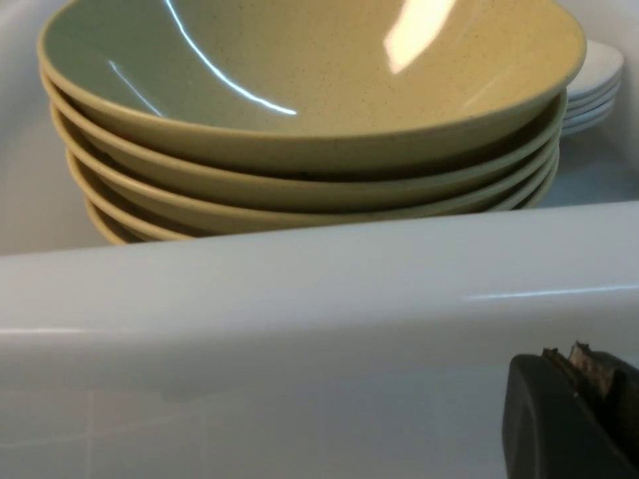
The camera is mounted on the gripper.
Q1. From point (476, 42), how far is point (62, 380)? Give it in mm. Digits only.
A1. 261

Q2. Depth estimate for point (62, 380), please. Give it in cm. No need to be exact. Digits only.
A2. 13

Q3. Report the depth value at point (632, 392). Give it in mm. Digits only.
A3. 96

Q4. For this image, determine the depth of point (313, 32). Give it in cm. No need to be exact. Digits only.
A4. 34

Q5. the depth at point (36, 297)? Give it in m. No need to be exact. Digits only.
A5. 0.13

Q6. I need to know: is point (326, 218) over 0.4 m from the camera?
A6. No

